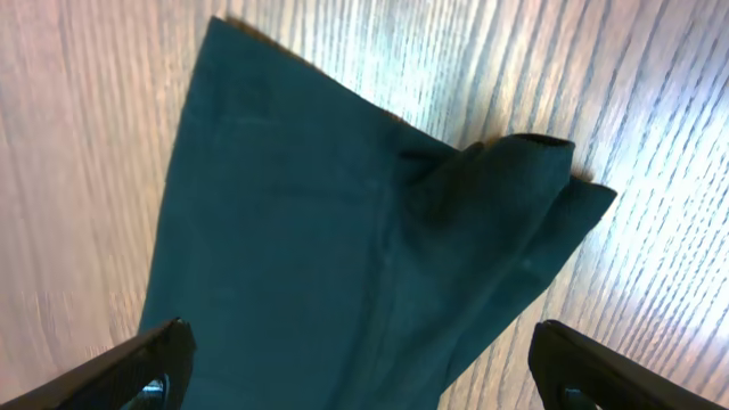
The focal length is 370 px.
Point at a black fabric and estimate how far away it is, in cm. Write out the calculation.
Position in the image: (362, 244)
Edges: (162, 200), (510, 321)
Apparent span = sqrt((510 - 162)^2 + (321 - 200)^2) = 368 px
Actual span ≈ 25.7 cm
Distance from the camera = focal length * actual span / apparent span = 370 * 25.7 / 368 = 25.8 cm
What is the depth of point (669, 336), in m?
0.20
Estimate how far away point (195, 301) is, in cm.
30.6
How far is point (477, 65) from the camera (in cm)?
18.3
